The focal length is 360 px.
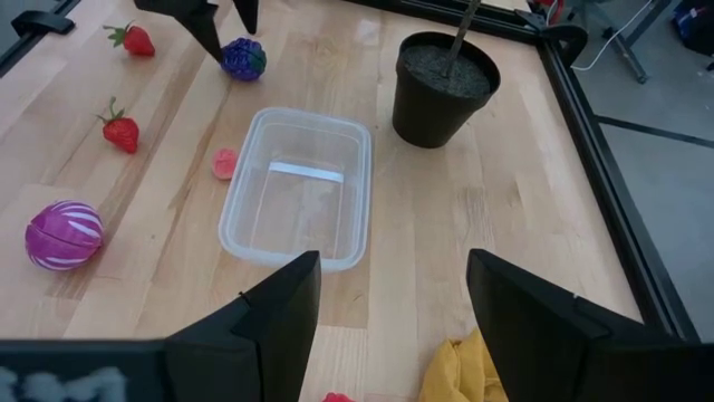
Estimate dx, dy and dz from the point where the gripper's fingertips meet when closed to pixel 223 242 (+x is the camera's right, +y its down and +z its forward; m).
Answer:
(-0.118, 0.014, 0.179)

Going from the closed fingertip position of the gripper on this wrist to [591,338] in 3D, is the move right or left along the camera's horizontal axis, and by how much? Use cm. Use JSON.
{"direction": "right", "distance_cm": 2.7}

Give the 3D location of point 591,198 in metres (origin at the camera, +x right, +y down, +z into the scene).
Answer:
(0.308, -0.006, 0.471)

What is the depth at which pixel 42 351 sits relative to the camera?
0.114 ft

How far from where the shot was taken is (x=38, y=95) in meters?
0.387

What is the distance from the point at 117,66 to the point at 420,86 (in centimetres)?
36.3

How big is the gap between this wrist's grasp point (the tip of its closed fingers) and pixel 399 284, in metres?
0.249

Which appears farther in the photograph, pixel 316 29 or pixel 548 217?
pixel 316 29

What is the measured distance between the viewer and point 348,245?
0.360 metres

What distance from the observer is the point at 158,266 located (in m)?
0.313

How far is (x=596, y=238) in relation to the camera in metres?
0.432

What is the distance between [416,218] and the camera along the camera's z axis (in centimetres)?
39.7

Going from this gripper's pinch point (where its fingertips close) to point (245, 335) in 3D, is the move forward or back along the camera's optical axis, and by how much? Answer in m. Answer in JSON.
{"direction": "back", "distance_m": 0.051}

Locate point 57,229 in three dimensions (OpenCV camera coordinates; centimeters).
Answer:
(-22.6, 2.0, 26.9)

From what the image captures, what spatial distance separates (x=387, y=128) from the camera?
18.44 inches

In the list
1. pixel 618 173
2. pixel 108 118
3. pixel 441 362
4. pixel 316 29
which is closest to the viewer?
pixel 441 362

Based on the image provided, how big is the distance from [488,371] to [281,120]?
305 mm

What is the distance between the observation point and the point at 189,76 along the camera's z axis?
0.448m

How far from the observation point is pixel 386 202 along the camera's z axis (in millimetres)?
401

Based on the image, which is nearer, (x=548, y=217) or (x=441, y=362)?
(x=441, y=362)

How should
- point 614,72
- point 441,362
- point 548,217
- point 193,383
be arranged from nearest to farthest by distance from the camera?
point 193,383
point 441,362
point 548,217
point 614,72

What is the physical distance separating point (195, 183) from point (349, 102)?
0.225 meters

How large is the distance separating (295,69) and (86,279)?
1.140 feet

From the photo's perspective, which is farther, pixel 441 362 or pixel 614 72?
pixel 614 72

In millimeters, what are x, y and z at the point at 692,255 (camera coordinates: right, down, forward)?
(1627, 256, 1737)

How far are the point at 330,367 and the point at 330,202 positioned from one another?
16.3cm

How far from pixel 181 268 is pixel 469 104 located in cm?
32.6
